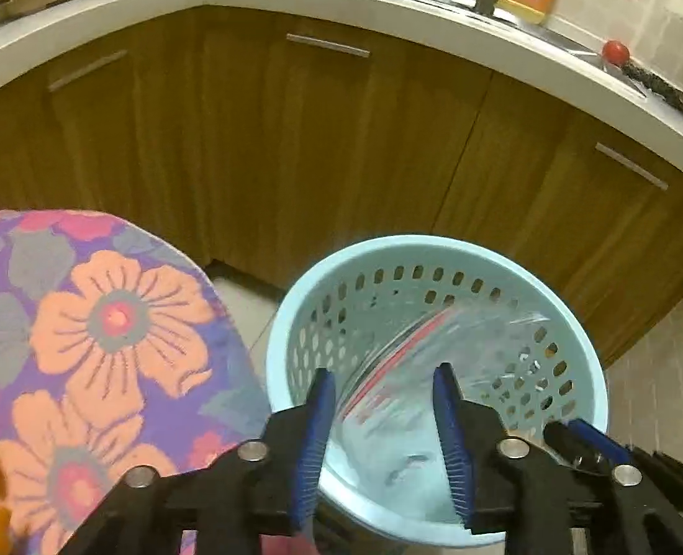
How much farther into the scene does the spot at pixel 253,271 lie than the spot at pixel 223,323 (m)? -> 0.787m
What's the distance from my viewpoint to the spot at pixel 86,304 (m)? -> 0.185m
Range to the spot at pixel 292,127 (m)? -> 0.648m
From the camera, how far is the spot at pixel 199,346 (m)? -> 0.187m
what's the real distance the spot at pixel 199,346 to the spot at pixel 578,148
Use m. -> 0.545m
